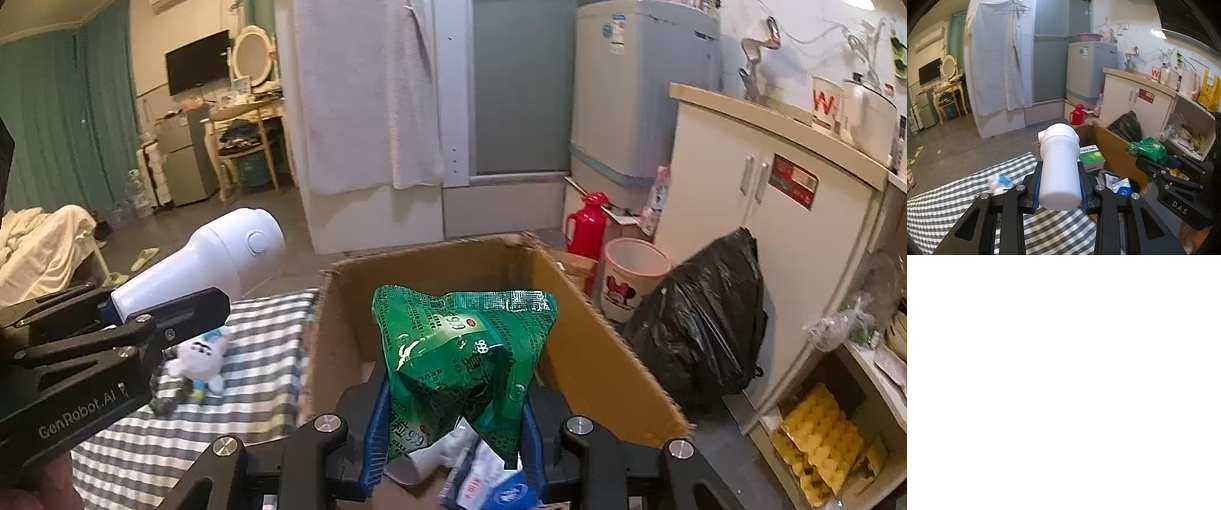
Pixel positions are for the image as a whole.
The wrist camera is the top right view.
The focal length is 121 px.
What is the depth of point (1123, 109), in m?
0.995
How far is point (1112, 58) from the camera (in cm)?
107.7
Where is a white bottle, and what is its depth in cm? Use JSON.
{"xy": [1060, 166], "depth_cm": 9.2}
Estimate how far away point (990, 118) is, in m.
1.223
